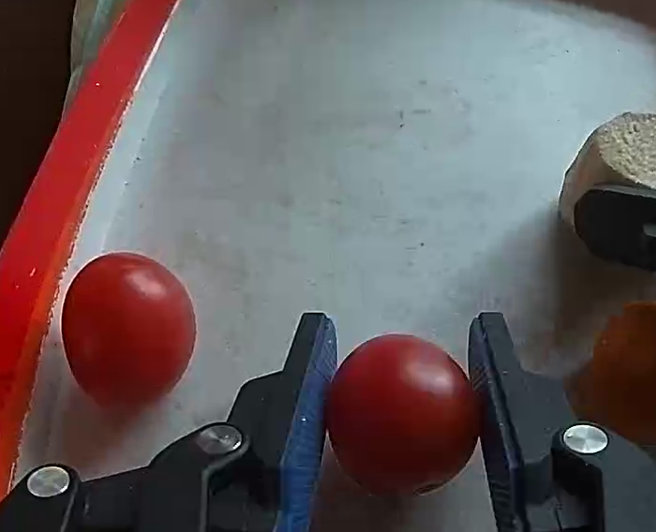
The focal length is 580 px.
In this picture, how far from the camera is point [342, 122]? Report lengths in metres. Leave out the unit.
0.168
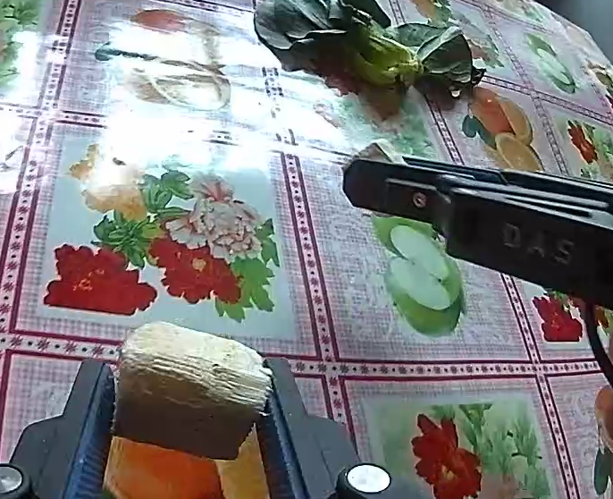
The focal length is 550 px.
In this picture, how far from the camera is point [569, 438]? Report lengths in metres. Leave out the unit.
0.246
